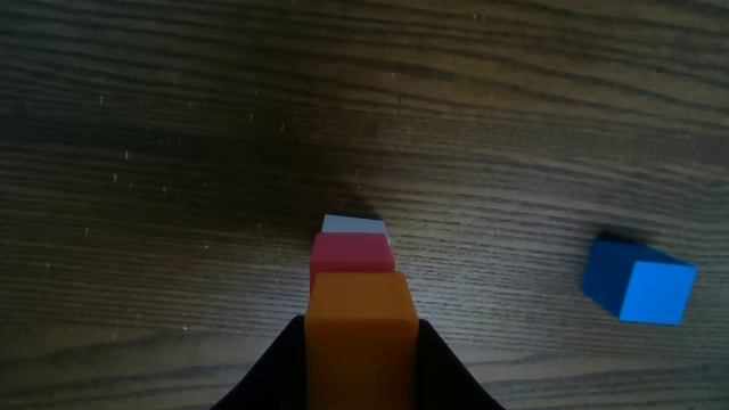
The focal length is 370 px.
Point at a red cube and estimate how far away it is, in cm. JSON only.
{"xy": [350, 253], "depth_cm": 11.1}
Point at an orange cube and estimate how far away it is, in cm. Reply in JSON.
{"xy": [361, 325], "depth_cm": 8.1}
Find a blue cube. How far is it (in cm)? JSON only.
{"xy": [638, 283], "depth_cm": 14.4}
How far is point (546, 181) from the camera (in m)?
0.161
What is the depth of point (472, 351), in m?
0.178
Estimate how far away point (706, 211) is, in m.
0.167
